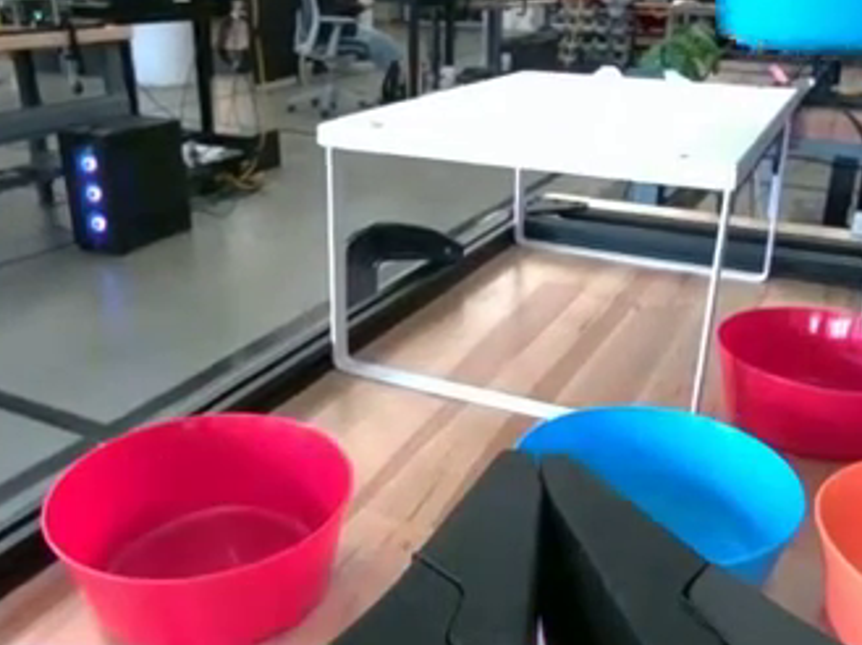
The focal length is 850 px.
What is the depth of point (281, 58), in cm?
403.8
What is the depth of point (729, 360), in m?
0.448
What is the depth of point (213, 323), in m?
2.579
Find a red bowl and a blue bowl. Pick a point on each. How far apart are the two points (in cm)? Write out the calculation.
Red bowl: pixel (810, 418), depth ≈ 43.1 cm
Blue bowl: pixel (706, 478), depth ≈ 38.5 cm
Gap across the image ≈ 7.0 cm
Depth gap = 43.1 - 38.5 = 4.6 cm
Straight-line distance = √(gap across the image² + depth gap²) = √(7.0² + 4.6²) = 8.4 cm
